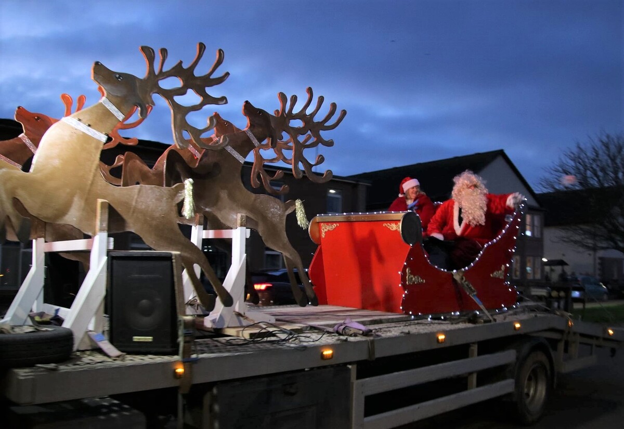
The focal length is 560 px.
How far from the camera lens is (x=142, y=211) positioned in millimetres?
4031

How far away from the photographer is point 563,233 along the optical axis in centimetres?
2805

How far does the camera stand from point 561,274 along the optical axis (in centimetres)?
1041

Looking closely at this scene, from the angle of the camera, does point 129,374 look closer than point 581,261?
Yes

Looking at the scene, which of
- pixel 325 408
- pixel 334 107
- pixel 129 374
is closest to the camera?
pixel 129 374

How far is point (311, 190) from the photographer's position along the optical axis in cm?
2342

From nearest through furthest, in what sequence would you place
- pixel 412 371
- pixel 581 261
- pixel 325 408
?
pixel 325 408, pixel 412 371, pixel 581 261

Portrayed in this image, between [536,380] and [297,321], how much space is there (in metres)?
3.17

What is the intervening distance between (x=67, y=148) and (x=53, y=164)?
0.15m

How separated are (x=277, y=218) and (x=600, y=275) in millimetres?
40805

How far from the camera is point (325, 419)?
378 centimetres

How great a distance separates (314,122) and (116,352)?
332cm

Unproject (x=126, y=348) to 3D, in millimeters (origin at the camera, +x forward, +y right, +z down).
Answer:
(3309, -1089, 783)

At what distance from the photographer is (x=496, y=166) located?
32938mm

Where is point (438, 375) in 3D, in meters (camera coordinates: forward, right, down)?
(4.75, 1.06, 1.36)

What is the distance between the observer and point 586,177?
23.0 m

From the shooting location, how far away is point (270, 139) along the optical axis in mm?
5359

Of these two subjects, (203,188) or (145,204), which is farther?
(203,188)

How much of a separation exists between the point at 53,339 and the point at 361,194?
22420 mm

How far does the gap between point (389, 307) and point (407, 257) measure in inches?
24.2

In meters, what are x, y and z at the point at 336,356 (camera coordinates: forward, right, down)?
(3.90, 0.17, 0.98)

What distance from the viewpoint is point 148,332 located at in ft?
10.8

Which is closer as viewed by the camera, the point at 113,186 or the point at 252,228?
the point at 113,186
